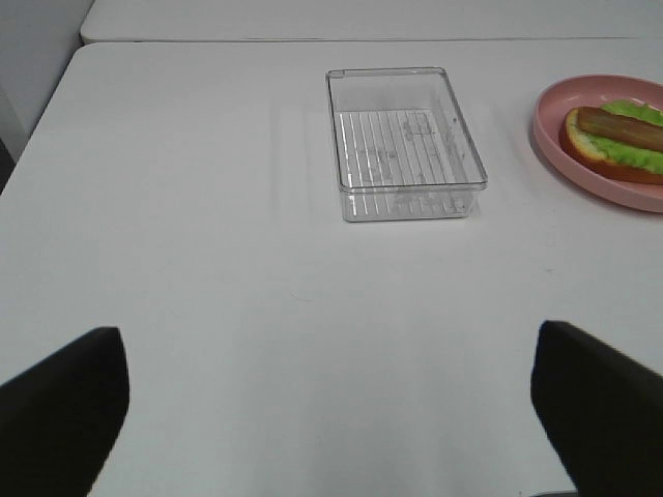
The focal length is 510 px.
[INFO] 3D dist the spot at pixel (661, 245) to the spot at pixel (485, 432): 259 mm
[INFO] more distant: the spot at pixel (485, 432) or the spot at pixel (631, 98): The spot at pixel (631, 98)
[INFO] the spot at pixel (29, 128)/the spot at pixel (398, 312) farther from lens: The spot at pixel (29, 128)
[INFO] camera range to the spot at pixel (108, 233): 465 mm
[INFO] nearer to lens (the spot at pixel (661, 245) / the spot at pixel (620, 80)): The spot at pixel (661, 245)
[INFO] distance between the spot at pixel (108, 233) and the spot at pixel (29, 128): 192 mm
